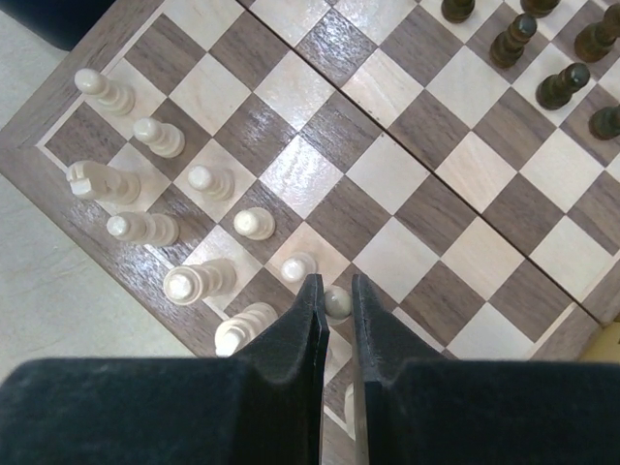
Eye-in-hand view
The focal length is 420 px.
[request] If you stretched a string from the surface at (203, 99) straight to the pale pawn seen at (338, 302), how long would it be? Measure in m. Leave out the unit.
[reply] 0.119
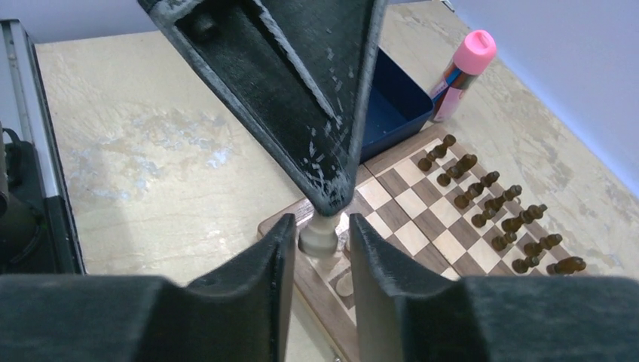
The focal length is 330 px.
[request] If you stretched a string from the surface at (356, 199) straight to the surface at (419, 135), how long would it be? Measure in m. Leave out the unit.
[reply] 0.138
